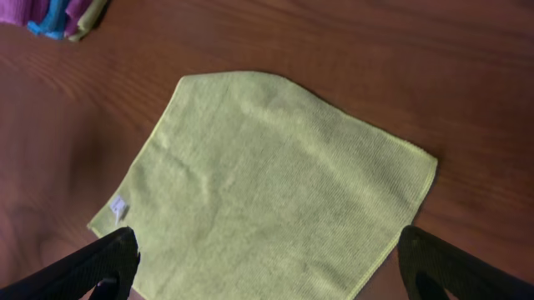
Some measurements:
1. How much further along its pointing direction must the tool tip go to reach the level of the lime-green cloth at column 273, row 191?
~16.9 cm.
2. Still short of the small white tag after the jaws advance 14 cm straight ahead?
Yes.
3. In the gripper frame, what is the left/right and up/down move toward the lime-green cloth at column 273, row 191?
Right 0.8 cm / down 8.7 cm.
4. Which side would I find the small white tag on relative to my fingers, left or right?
Left.
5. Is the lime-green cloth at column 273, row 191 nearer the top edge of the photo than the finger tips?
Yes.
